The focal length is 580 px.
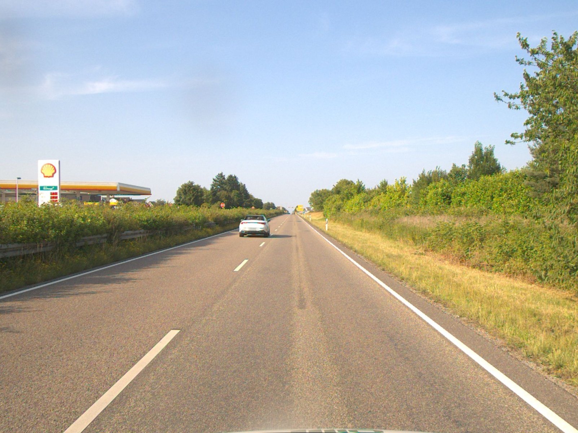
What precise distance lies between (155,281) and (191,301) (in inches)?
131

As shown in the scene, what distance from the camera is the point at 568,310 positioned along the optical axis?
9079 millimetres

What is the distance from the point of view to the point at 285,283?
1302 centimetres

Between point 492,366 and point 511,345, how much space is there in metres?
1.33

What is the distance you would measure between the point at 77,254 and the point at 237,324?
31.9ft

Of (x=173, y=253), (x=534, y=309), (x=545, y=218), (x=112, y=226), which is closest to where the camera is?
(x=534, y=309)

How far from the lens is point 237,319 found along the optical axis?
8.61 metres

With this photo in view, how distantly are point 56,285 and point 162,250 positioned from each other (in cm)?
1097

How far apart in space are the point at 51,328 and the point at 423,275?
31.4 feet

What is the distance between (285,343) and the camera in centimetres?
694

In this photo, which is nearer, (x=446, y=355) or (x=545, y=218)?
(x=446, y=355)

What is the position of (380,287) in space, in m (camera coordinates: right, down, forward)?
(1.93, 1.43, 12.30)

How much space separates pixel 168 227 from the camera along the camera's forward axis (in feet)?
95.8

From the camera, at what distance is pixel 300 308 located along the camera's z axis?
956 centimetres

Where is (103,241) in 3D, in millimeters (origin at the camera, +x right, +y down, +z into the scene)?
(-6075, 796, 19319)

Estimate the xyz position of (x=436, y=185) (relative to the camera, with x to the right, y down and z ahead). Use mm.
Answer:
(17211, -3475, 67457)

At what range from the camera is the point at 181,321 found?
8378 millimetres

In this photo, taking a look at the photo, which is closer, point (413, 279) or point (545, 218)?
point (545, 218)

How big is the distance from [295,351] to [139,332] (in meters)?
2.19

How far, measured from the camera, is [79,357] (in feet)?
20.7

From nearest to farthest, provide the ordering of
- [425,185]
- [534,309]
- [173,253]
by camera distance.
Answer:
[534,309], [173,253], [425,185]

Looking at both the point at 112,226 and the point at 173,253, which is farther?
the point at 173,253

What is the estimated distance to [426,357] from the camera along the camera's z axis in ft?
20.6
